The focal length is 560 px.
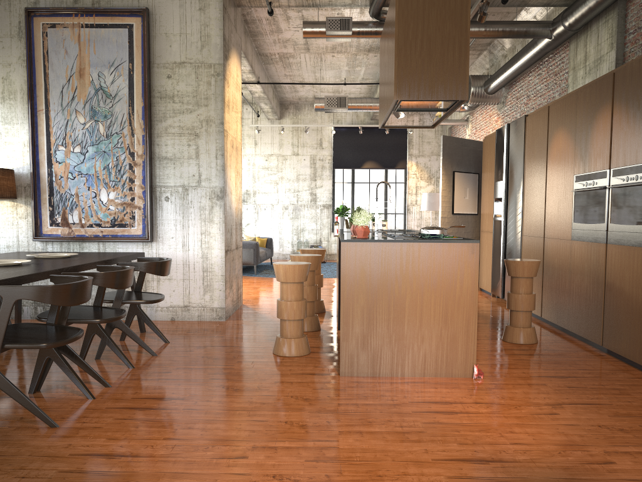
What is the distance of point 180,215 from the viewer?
25.1 ft

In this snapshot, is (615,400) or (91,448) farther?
(615,400)

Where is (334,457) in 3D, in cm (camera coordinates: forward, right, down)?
(338, 8, 121)

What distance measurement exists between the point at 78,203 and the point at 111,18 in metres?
2.51

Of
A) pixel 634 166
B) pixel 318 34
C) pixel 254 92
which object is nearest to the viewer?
pixel 634 166

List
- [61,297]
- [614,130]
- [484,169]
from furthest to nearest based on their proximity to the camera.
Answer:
[484,169] > [614,130] > [61,297]

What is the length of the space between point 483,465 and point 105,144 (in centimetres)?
641

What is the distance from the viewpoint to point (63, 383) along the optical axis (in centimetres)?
486

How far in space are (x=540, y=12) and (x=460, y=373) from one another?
7.66 meters

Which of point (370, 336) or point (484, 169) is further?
point (484, 169)

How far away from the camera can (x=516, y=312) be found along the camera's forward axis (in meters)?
6.52

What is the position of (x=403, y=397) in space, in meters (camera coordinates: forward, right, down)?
(4.52, 0.67, 1.13)

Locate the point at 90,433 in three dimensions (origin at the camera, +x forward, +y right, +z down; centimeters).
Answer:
(373, -155, 117)

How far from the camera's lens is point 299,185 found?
18699 millimetres

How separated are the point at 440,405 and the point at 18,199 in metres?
6.43

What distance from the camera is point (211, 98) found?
297 inches

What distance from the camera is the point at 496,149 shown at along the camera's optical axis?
9975 millimetres

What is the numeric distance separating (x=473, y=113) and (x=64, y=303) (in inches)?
534

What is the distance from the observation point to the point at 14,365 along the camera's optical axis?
5409 mm

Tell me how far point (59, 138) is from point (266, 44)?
20.2 ft

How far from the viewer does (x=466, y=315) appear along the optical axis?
16.6 feet

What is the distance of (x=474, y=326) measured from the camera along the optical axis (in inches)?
199

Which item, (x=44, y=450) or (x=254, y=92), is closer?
(x=44, y=450)
